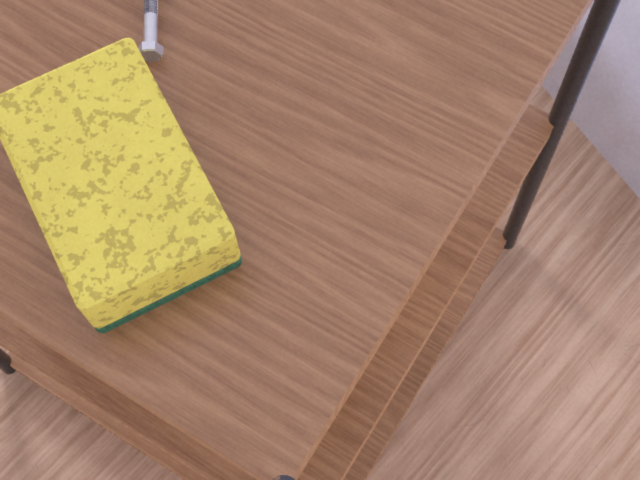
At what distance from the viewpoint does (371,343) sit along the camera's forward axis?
15.26 inches

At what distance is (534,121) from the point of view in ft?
2.109

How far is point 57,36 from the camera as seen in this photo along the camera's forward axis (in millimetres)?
439

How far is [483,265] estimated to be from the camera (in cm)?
82.1

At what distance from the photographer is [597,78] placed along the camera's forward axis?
80.9cm

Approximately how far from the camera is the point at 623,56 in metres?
0.759

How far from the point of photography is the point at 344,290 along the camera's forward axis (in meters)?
0.395

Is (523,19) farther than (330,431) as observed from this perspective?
No

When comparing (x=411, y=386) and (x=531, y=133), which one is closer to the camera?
(x=531, y=133)

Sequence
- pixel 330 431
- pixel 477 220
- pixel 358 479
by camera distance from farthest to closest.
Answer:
pixel 358 479, pixel 477 220, pixel 330 431

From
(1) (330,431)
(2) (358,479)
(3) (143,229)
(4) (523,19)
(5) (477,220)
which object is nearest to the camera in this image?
(3) (143,229)

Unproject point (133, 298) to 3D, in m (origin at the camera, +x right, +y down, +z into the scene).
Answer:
(-0.068, 0.021, 0.374)

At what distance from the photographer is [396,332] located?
0.596 m

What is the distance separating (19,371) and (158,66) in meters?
0.438

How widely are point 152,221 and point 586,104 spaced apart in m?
0.563

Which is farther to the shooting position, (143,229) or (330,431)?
(330,431)

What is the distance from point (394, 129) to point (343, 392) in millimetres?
111

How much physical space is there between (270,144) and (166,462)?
419mm

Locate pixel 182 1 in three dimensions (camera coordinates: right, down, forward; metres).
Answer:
(-0.060, -0.103, 0.444)

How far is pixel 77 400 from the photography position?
2.589 ft

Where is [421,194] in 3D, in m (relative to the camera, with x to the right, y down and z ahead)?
(0.041, -0.018, 0.409)

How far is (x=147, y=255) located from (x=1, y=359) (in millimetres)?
461
